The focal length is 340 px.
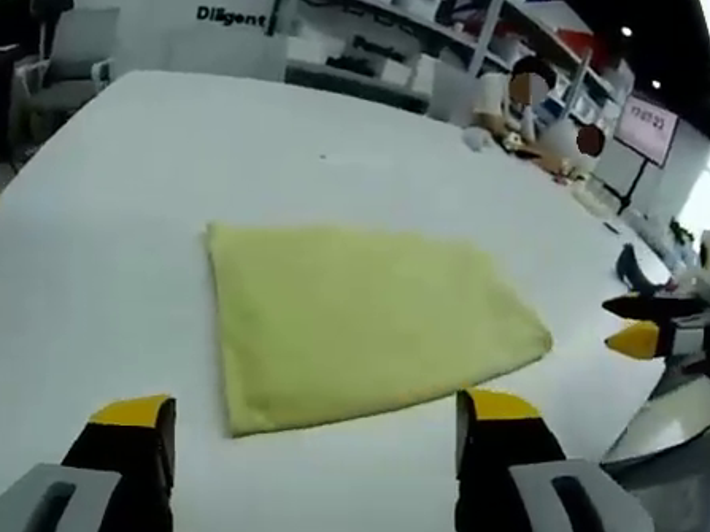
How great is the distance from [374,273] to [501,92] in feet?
4.986

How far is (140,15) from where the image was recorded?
1.443 m

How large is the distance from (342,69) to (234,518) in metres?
2.401

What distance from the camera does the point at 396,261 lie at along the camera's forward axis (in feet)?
1.300

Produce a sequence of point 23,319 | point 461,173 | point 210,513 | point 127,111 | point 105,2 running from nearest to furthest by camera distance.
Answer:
1. point 210,513
2. point 23,319
3. point 127,111
4. point 461,173
5. point 105,2

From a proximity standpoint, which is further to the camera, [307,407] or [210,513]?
[307,407]

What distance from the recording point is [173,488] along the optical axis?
0.485 feet

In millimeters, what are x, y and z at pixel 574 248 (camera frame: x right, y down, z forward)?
(539, -33, 696)

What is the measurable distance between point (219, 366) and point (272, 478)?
92 mm

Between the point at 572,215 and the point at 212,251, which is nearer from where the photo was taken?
the point at 212,251

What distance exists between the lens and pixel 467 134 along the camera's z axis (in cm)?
112.7

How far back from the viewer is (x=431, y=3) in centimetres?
184.3

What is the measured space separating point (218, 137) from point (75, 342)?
1.419 feet

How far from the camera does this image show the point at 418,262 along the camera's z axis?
0.411m

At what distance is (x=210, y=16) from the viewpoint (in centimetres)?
182.9

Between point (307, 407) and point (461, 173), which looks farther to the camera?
point (461, 173)

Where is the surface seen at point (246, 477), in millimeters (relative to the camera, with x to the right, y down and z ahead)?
(-62, 133, 173)

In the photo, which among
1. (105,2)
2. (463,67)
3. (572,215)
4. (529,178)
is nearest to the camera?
(572,215)

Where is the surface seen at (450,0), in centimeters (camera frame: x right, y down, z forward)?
(100.7, -241.2, 233.5)

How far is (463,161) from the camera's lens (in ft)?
2.879

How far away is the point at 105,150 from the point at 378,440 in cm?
51.0

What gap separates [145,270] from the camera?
260 mm

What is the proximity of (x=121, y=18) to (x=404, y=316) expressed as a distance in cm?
254.1
